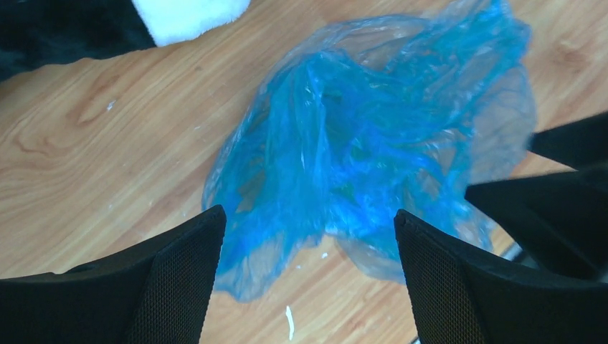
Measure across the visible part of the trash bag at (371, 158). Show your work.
Physical size: about 24.3 cm
Opposite edges: (354, 20), (386, 278)
Apparent size = sqrt((386 - 354)^2 + (278 - 20)^2) = 260 px
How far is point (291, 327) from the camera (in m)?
0.292
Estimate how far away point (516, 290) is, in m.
0.061
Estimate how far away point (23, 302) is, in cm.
4.8
